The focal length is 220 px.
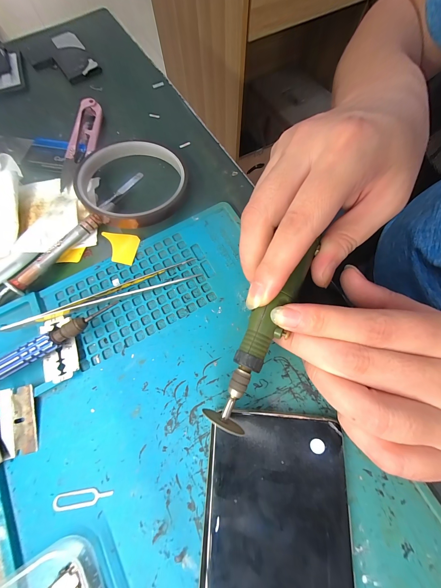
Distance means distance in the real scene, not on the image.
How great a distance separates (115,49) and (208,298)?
31.7 cm

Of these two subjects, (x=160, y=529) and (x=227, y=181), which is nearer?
(x=160, y=529)

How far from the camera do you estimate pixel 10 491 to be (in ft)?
0.404

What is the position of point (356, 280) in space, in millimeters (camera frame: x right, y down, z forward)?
(85, -8, 135)

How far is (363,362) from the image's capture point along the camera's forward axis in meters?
0.100

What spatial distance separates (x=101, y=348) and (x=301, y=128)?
7.04 inches

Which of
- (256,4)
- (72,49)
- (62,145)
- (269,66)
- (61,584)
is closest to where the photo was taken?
(61,584)

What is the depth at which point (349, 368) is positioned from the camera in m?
0.103

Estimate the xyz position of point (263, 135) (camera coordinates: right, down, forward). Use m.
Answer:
(0.218, -0.799, 1.082)

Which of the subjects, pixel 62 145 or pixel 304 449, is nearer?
pixel 304 449

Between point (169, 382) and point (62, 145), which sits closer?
point (169, 382)

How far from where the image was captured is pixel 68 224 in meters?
0.169

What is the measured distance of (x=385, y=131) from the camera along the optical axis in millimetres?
102

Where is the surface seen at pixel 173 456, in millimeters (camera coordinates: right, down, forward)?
(-28, 96, 127)

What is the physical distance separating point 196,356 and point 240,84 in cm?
74.6

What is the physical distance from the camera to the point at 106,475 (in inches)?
4.91

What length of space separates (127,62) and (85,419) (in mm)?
348

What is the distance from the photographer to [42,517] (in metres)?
0.119

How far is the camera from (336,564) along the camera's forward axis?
106 mm

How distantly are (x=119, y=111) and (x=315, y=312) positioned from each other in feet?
0.868

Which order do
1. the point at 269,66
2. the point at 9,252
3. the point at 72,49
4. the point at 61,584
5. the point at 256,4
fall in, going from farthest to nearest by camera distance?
the point at 269,66 > the point at 256,4 > the point at 72,49 > the point at 9,252 > the point at 61,584

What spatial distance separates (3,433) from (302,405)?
0.182m

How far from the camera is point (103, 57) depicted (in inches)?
9.34
